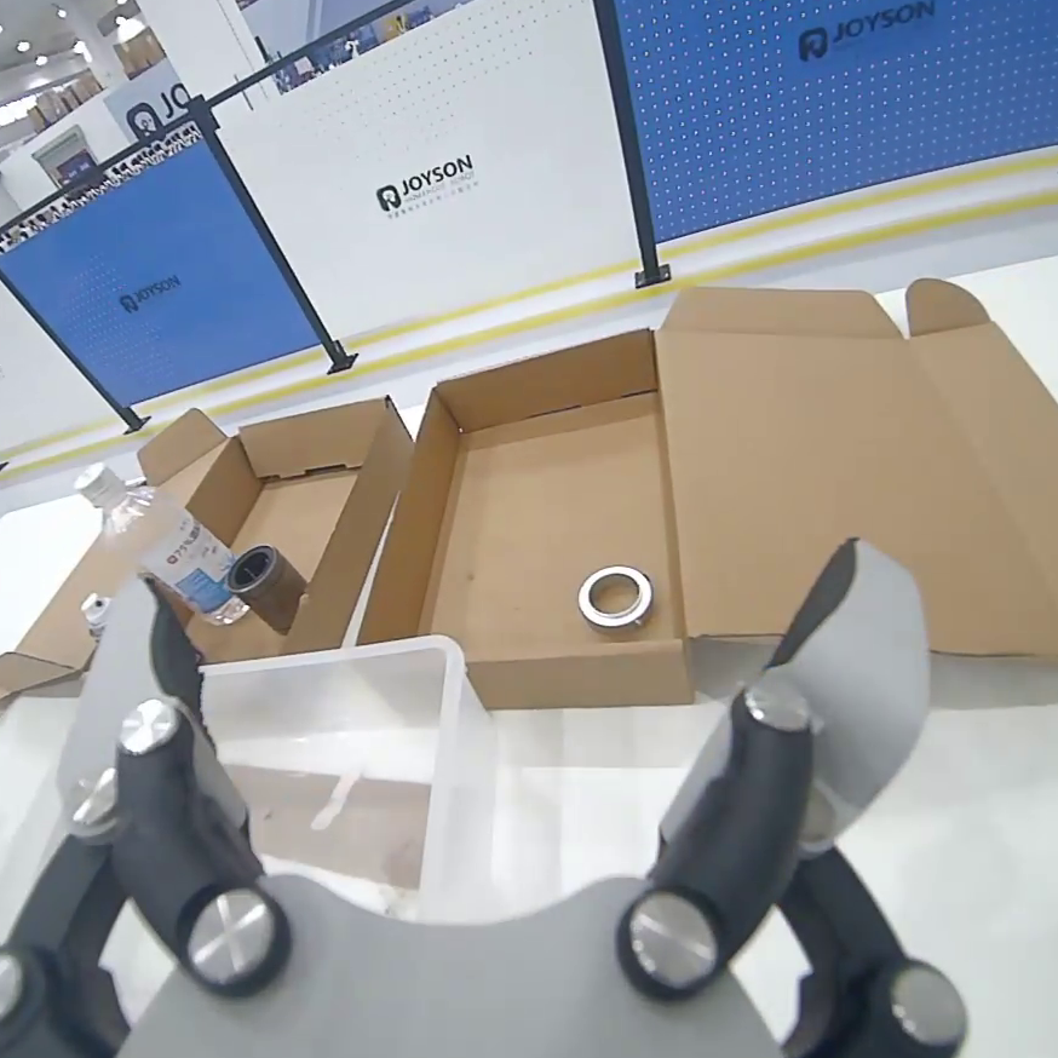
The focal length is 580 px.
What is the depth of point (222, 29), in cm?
251.7
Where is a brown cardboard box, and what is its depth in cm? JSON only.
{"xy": [808, 427], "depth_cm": 39.8}
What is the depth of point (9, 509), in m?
3.38
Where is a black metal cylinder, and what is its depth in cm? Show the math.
Location: (264, 579)
Opposite edges: (251, 608), (290, 563)
Size in the image = √((290 - 251)² + (608 - 563)²) = 60 px
True size ≈ 4.9 cm
Distance = focal length × true size / size in the image = 580 × 4.9 / 60 = 47.4 cm
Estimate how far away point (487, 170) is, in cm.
212.3
